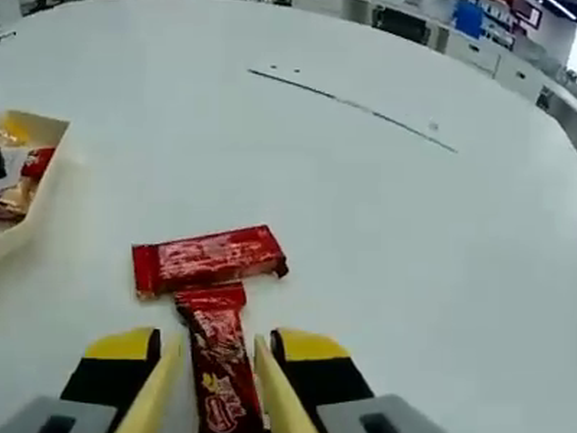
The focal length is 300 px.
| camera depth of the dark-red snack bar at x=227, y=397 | 116 mm |
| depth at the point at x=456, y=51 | 1631 mm |
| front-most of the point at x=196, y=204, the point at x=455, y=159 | The point at x=196, y=204 |
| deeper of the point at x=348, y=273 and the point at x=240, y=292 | The point at x=348, y=273 |
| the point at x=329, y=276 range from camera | 186 mm |
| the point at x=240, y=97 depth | 323 mm |
